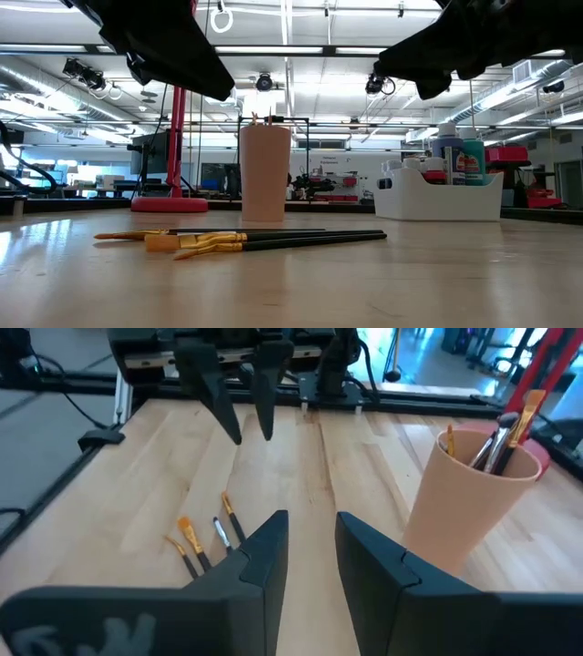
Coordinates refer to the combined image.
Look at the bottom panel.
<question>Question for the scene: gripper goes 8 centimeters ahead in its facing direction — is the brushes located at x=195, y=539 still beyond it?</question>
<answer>Yes</answer>
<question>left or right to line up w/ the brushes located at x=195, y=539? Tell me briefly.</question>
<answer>Left for the brushes located at x=195, y=539.</answer>
